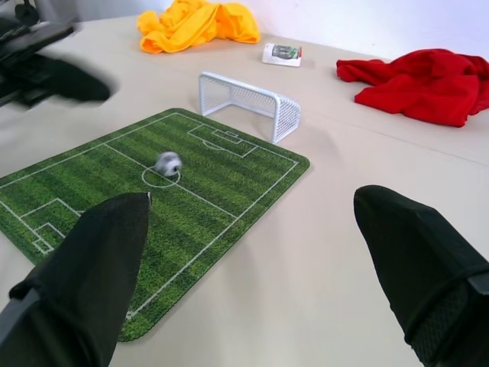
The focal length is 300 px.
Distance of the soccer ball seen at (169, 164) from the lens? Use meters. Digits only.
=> 0.277
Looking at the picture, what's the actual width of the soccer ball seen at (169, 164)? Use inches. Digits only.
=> 0.9
